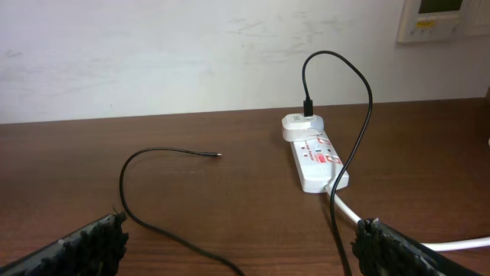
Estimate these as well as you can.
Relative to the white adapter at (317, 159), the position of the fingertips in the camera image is lower.
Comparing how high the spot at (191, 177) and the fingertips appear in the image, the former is higher.
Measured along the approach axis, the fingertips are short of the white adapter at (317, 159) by 25.7 centimeters.
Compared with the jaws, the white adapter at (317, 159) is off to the right.
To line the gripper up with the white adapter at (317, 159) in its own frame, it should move 11.1 centimeters right and 11.5 centimeters down.
